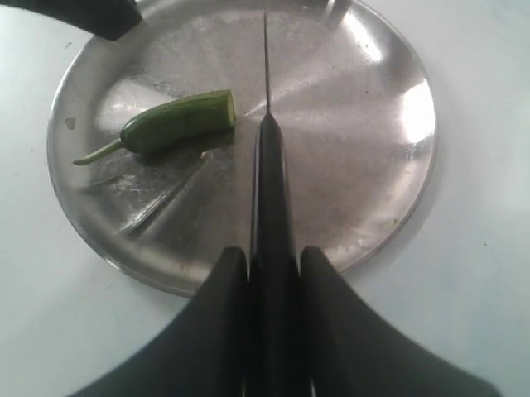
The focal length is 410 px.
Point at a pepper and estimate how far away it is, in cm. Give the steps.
Position in the image: (178, 121)
Edge pixels: (147, 109), (159, 150)
Size in pixels = √((159 − 147)² + (150 − 109)²) = 43 px
Physical size ≈ 3.1 cm
Distance = focal length × physical size / size in pixels = 410 × 3.1 / 43 = 29.6 cm
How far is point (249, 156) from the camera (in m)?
0.288
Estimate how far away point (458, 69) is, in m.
0.317
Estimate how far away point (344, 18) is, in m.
0.327
